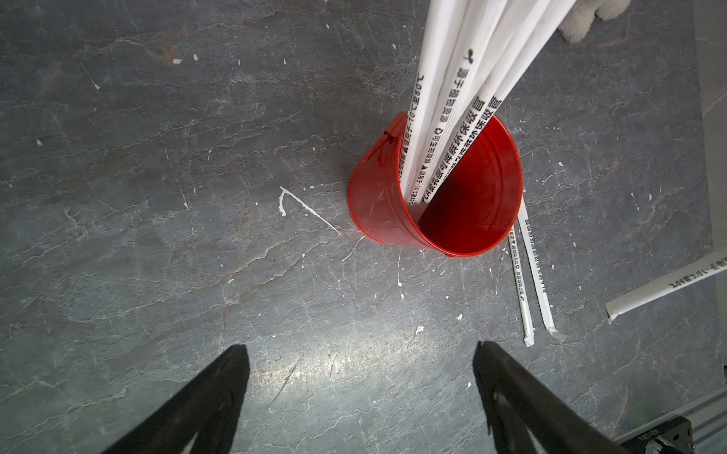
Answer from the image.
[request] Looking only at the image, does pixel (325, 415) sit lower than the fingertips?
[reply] yes
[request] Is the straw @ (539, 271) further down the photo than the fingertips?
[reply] no
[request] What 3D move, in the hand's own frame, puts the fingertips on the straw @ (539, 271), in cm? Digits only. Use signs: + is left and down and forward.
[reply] (-22.6, 11.8, 19.9)
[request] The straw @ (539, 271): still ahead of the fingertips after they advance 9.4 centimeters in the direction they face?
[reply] yes
